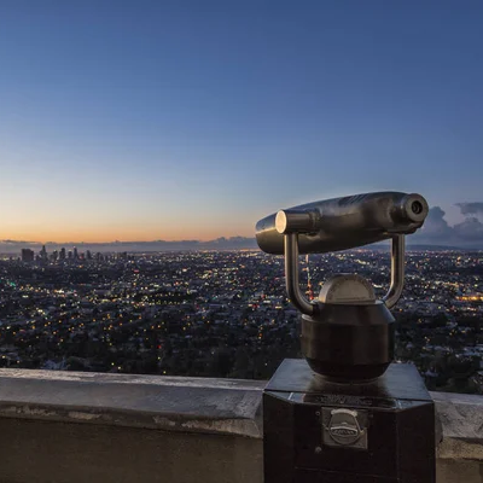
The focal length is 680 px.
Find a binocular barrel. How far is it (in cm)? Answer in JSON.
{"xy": [343, 222], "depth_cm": 137.1}
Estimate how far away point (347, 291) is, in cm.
140.5
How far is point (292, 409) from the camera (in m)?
1.345
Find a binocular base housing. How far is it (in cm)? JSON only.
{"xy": [349, 341], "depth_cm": 135.6}
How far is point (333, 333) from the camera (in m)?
1.367
